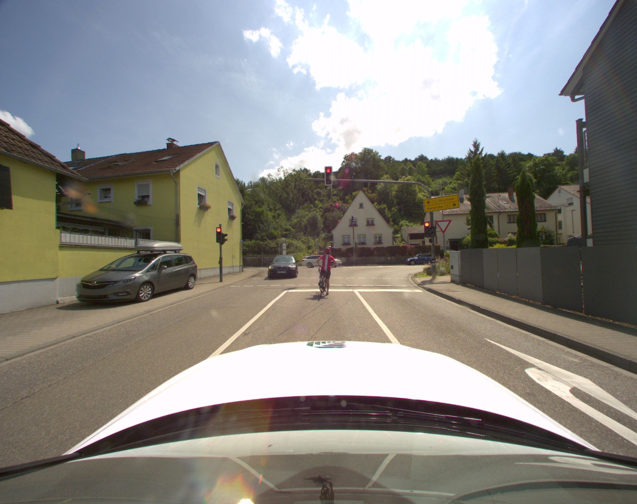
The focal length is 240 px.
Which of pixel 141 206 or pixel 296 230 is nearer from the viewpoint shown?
pixel 141 206

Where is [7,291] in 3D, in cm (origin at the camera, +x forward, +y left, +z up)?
(638, 847, -107)

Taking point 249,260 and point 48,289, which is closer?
point 48,289

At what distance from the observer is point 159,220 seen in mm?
13564

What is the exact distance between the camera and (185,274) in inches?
405

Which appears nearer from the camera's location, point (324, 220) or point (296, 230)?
point (296, 230)

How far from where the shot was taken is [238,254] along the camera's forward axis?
2071cm

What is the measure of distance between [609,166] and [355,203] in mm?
32401

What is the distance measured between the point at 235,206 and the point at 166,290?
12318 millimetres

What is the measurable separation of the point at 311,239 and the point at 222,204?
123ft

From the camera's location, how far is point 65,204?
792 cm

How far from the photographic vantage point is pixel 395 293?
862 centimetres

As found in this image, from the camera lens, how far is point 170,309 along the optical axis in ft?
22.9

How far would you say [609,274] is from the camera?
14.9 feet

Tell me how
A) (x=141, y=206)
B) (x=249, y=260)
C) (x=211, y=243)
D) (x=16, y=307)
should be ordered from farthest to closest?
(x=249, y=260), (x=211, y=243), (x=141, y=206), (x=16, y=307)

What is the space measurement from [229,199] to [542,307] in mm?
19411

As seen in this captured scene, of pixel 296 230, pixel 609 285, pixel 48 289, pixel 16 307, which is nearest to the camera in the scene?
pixel 609 285

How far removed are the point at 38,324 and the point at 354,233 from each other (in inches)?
1168

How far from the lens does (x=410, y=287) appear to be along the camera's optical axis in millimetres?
10334

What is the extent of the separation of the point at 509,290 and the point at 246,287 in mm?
10267

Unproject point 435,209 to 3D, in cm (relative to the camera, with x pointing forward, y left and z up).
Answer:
(1305, -617, 225)

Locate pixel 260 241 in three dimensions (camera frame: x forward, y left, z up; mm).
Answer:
(40101, 10458, 1446)

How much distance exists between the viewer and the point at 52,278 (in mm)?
7371
